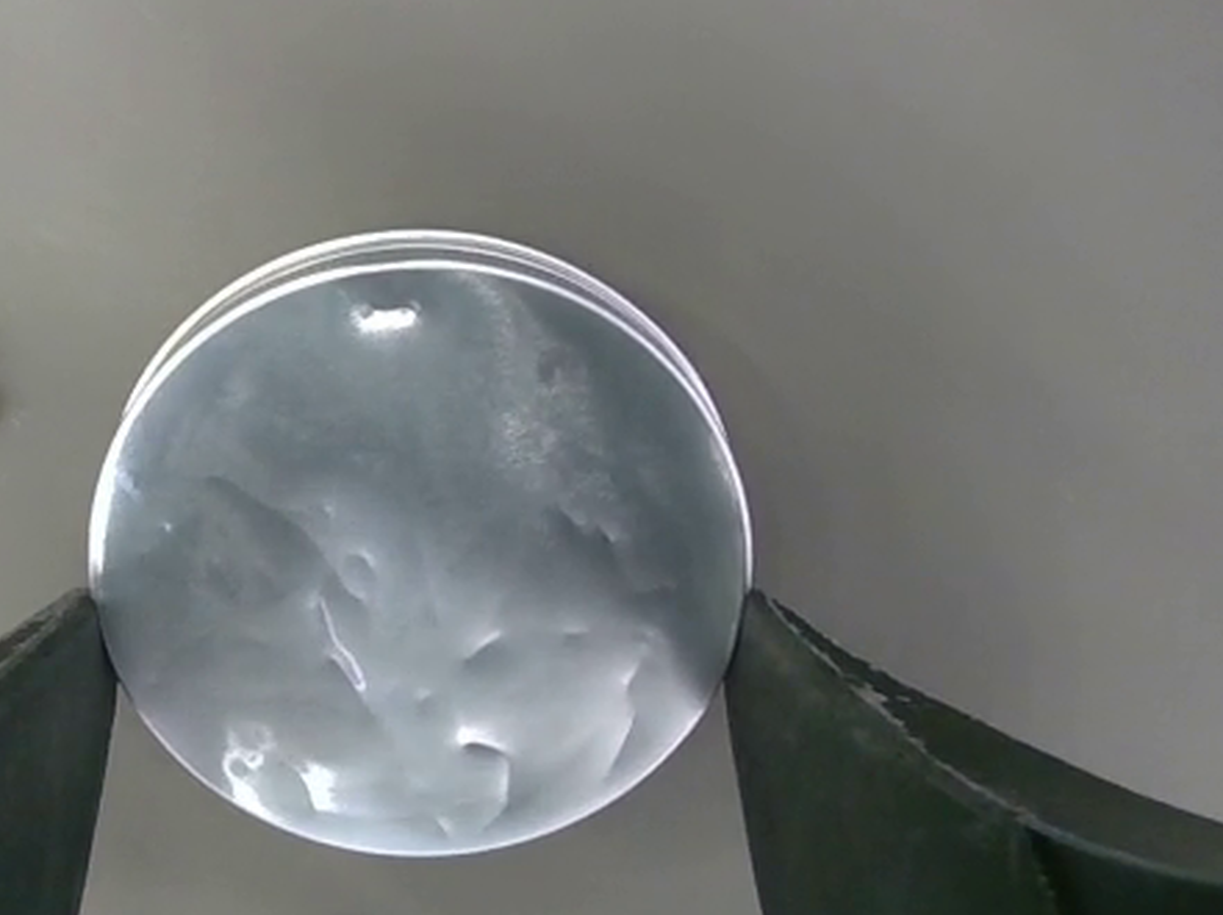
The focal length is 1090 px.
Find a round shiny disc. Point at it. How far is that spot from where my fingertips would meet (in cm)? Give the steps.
Where the fingertips would meet: at (427, 623), depth ≈ 14.9 cm
Round shiny disc: at (420, 522), depth ≈ 13.0 cm
Forward = object depth - fingertip depth = 13.0 - 14.9 = -1.9 cm
Right of the fingertips ≈ 0.0 cm
Down from the fingertips ≈ -1.5 cm
Distance = sqrt(forward^2 + right^2 + down^2) = sqrt((-1.9)^2 + 0.0^2 + (-1.5)^2) = 2.4 cm
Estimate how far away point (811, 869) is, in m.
0.115
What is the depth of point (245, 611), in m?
0.133
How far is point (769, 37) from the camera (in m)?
0.125
